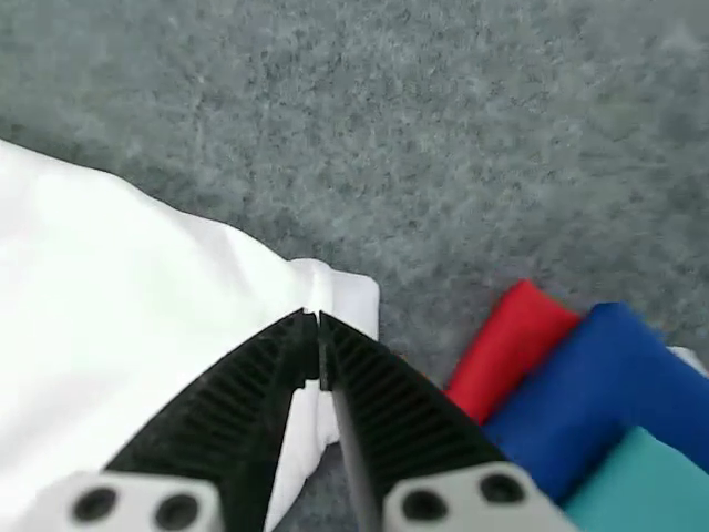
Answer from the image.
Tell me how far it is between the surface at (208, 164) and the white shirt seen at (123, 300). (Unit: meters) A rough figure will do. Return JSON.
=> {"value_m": 0.05}
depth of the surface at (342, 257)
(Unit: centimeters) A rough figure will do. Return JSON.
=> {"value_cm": 18}
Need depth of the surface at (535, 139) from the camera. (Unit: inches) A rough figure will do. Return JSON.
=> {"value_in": 7}
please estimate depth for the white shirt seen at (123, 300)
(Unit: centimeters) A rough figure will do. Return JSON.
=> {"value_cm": 17}
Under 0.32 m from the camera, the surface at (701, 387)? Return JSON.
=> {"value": true}
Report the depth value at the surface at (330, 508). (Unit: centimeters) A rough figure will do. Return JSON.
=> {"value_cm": 20}
